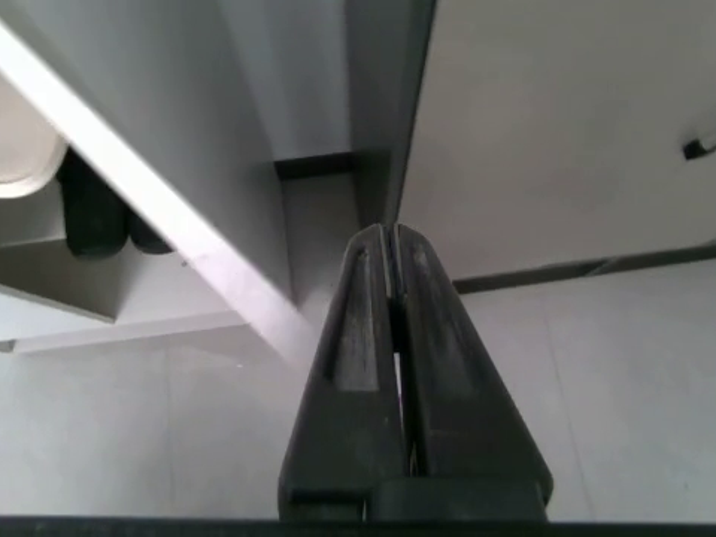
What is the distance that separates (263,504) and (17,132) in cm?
81.2

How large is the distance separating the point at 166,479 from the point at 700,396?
1.086 meters

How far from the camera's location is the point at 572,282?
1.020 meters

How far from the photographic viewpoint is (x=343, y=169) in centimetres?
107.8

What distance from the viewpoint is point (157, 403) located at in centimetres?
97.8

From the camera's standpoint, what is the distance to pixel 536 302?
1017 millimetres

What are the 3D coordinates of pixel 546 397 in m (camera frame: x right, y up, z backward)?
(0.379, -0.260, -0.986)

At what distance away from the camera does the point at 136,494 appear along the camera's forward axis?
952 millimetres

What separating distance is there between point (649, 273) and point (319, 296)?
2.274 ft

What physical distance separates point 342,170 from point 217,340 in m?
0.455

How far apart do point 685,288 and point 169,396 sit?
1089 millimetres

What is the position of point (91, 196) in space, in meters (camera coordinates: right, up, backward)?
(-0.344, 0.093, -0.619)

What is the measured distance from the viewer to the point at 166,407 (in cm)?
97.7

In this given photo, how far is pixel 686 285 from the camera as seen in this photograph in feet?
3.341

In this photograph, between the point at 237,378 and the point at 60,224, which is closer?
the point at 60,224

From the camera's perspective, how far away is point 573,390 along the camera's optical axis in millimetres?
988

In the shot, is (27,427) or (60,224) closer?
(60,224)

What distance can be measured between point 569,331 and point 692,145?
66.3cm

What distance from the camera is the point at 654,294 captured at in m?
1.016

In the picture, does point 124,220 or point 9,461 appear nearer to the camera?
point 124,220

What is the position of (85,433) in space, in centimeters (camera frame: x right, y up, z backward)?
(-54.9, -33.2, -96.9)
